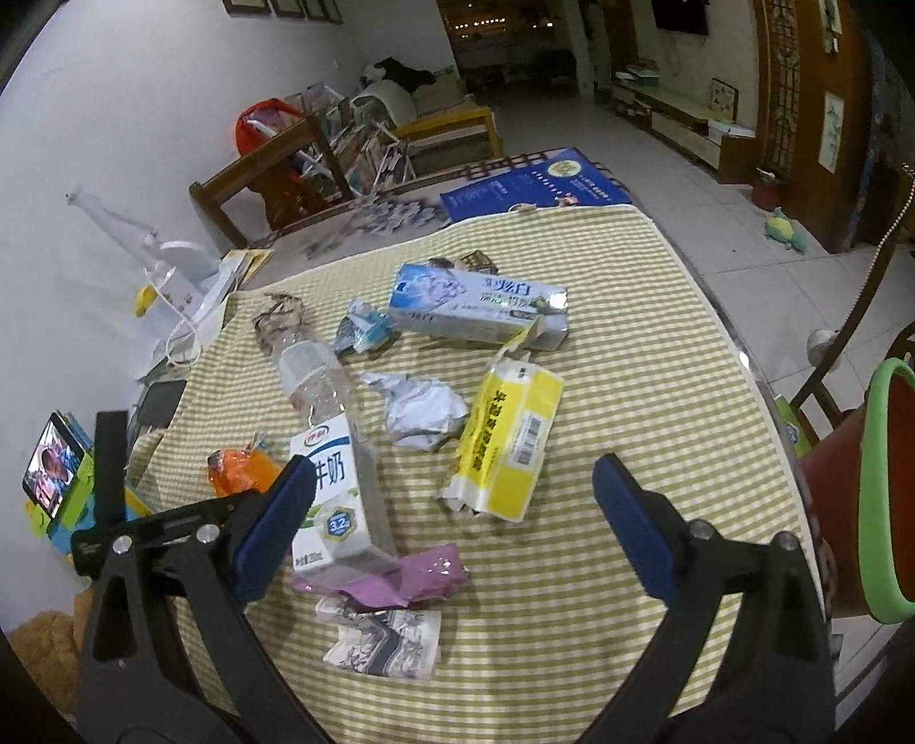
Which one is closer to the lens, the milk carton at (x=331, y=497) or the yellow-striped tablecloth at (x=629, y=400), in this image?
milk carton
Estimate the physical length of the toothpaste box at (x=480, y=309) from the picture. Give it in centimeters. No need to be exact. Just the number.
15
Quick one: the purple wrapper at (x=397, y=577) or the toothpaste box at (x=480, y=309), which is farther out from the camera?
toothpaste box
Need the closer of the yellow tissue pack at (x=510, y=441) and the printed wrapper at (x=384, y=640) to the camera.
printed wrapper
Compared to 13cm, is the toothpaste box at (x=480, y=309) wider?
No.
